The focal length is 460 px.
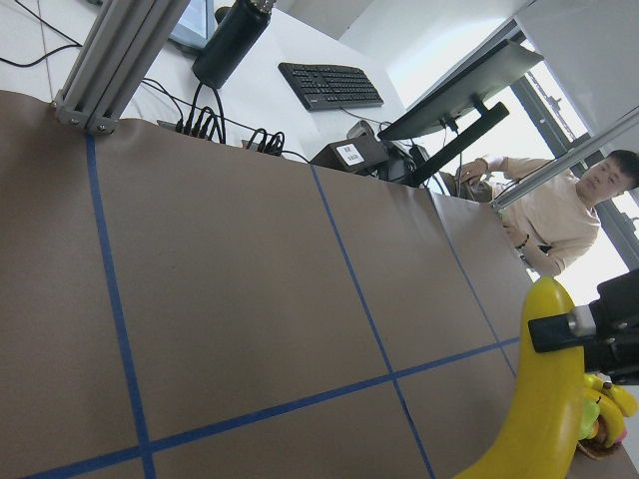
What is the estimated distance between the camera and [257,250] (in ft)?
2.269

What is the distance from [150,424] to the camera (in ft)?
1.466

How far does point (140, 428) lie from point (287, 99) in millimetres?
863

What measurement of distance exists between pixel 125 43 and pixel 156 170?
0.659 feet

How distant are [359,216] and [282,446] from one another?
1.765 ft

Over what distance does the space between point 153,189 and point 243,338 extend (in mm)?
232

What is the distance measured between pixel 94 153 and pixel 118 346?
0.837 ft

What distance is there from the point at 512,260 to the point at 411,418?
88.8cm

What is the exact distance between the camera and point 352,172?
3.334 ft

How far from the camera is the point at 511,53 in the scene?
35.71 inches

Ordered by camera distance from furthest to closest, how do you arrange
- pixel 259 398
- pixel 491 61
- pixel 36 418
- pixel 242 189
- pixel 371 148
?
pixel 371 148 → pixel 491 61 → pixel 242 189 → pixel 259 398 → pixel 36 418

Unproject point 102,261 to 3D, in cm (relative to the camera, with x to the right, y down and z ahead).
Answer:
(-23.9, 2.3, 51.0)

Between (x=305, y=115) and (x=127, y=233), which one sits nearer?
(x=127, y=233)

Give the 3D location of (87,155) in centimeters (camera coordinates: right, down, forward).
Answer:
(-28.5, -10.6, 56.8)

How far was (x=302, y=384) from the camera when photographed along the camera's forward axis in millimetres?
605

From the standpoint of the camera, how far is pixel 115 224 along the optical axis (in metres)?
0.548

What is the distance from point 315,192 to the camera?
2.960 ft

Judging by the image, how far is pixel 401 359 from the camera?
784 mm

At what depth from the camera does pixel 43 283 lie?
453 mm

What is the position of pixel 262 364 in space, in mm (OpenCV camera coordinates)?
(-72, 154, 580)

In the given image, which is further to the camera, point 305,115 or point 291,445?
point 305,115

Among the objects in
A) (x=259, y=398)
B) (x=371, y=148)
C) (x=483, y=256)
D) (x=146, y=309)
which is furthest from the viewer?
(x=483, y=256)
